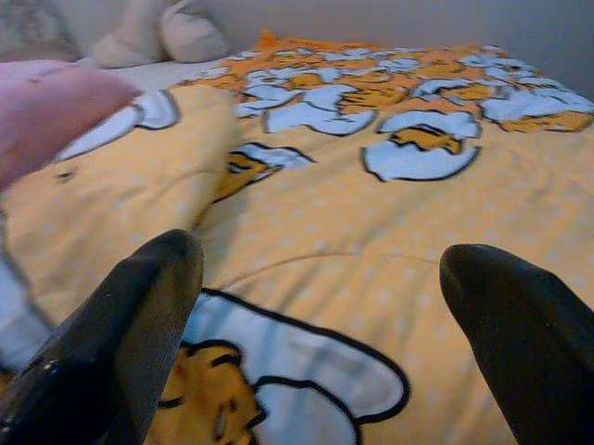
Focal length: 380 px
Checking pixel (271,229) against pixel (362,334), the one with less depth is pixel (362,334).
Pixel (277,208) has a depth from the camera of 36 cm.
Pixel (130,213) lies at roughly 30 cm from the camera.
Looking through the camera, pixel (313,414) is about 24 cm away.
